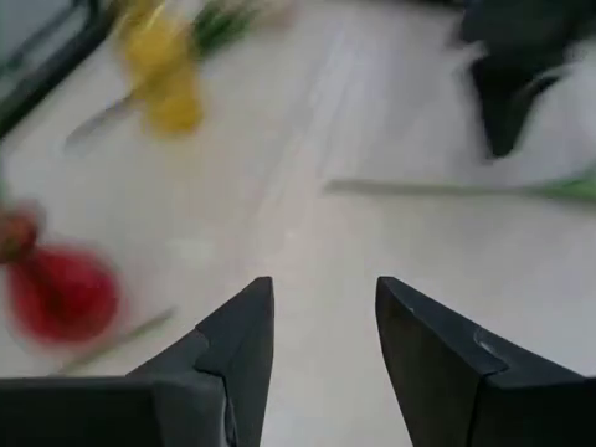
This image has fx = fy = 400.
**Checking: how far is the spot at (94, 37) from my camera right now? Reply in plain English.**
I'd say 48.2 cm.

**Next: depth of the spot at (313, 289) minus depth of the red vase at (62, 292). Reply in plain English.**
Around 6.5 cm deeper.

**Measure how far the spot at (101, 350) and the red vase at (62, 292) are from each other. Reply in plain English.**
Approximately 5.8 cm.

**Report the point-to-point distance between the spot at (198, 113) and the spot at (345, 257). Reply in plain English.**
~21.0 cm

**Please report the distance between the lens and the spot at (260, 198). Reply in plain English.**
I'd estimate 36.3 cm.

